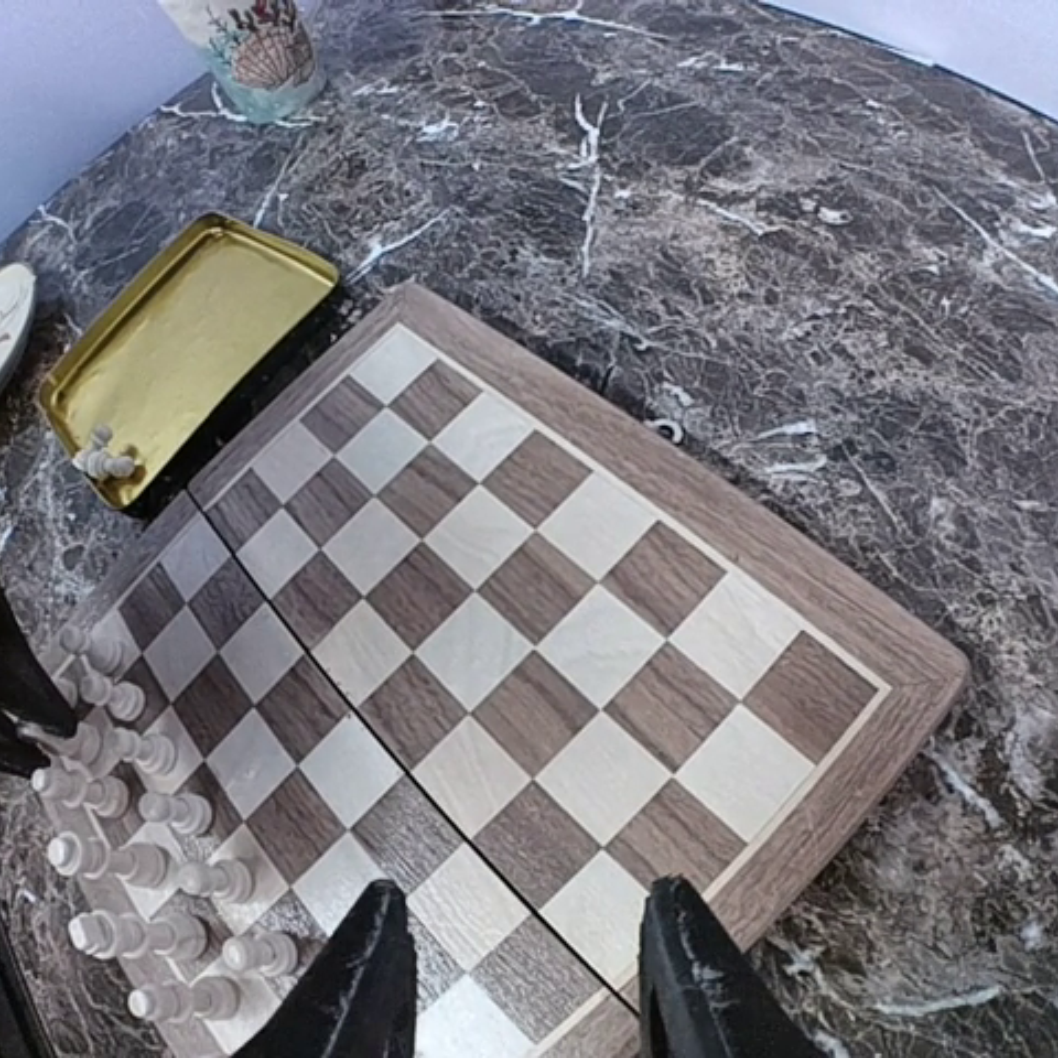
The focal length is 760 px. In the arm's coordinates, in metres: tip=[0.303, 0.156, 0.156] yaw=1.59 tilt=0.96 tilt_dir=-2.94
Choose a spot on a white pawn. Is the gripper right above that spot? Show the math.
White pawn: pixel (267, 953)
Going straight down, the gripper lands at: (633, 906)
Error right in the picture ≈ -0.115 m
Error up in the picture ≈ -0.020 m
Picture right, in the arm's axes = (cos(yaw), sin(yaw)) = (cos(1.59), sin(1.59)) = (-0.019, 1.000)
Picture up, in the arm's axes = (-sin(yaw), cos(yaw)) = (-1.000, -0.019)
Move = error right × picture right + error up × picture up = -0.115 × (-0.019, 1.000) + (-0.020) × (-1.000, -0.019) = (0.022, -0.115) m
Goal = tip + move = (0.303, 0.156) + (0.022, -0.115) = (0.325, 0.041) m
Distance to move = √(0.022² + (-0.115)²) = 0.117 m
Lined up (within 0.02 m)? 0.117 ≥ 0.02, so no
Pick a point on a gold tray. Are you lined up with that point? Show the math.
Gold tray: pixel (214, 303)
Going straight down, the gripper lands at: (633, 906)
Error right in the picture ≈ -0.233 m
Error up in the picture ≈ 0.322 m
Picture right, in the arm's axes = (cos(yaw), sin(yaw)) = (cos(1.59), sin(1.59)) = (-0.019, 1.000)
Picture up, in the arm's axes = (-sin(yaw), cos(yaw)) = (-1.000, -0.019)
Move = error right × picture right + error up × picture up = -0.233 × (-0.019, 1.000) + 0.322 × (-1.000, -0.019) = (-0.318, -0.239) m
Goal = tip + move = (0.303, 0.156) + (-0.318, -0.239) = (-0.015, -0.083) m
Distance to move = √((-0.318)² + (-0.239)²) = 0.398 m
Lined up (within 0.02 m)? 0.398 ≥ 0.02, so no
